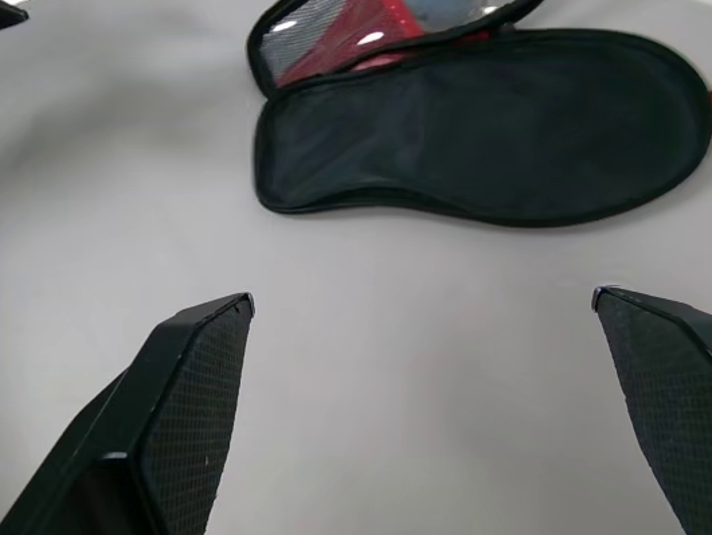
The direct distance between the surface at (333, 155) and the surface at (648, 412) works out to 9.7 inches.
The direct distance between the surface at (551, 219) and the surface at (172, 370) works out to 8.4 inches.
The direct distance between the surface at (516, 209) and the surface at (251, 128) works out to 7.6 inches.
